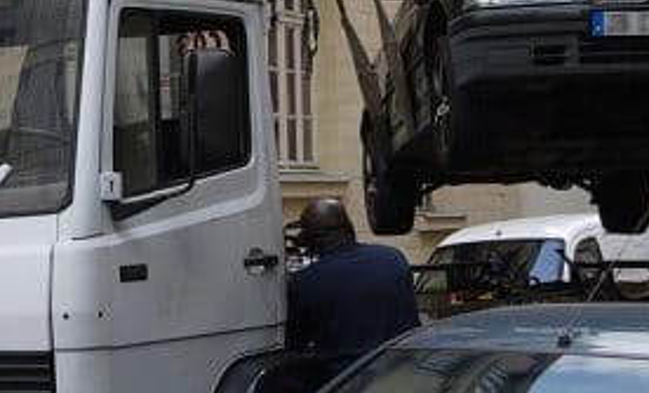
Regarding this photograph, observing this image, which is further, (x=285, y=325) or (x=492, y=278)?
(x=492, y=278)

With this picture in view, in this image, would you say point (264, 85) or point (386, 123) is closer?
point (264, 85)

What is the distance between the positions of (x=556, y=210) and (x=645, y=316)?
21.3 metres

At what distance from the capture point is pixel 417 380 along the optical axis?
515 centimetres

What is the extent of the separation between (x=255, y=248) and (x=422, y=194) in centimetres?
372

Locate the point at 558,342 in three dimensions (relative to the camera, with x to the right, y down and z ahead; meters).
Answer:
(0.68, 0.42, 5.05)

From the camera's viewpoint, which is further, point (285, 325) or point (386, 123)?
point (386, 123)

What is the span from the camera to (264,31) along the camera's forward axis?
6.56 metres

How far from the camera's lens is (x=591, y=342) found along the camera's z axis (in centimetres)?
503

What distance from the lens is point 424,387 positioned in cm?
510

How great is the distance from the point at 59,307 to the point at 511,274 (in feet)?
20.8

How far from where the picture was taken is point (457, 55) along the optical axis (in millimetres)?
7740

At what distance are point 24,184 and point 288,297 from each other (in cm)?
155

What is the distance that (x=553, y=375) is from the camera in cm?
489

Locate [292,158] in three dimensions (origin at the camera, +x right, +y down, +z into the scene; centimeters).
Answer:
(-34, -40, 1815)

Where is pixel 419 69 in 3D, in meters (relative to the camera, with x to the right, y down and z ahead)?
(0.48, -0.65, 8.73)

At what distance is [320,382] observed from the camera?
21.6ft

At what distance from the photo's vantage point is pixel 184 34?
611 cm

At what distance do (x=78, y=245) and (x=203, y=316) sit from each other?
0.79 metres

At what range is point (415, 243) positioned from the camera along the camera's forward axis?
21.0 metres

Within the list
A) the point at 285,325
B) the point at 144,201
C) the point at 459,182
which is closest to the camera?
the point at 144,201

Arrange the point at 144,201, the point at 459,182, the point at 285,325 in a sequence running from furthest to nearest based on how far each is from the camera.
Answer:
the point at 459,182 > the point at 285,325 > the point at 144,201

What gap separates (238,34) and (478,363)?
1.89 meters
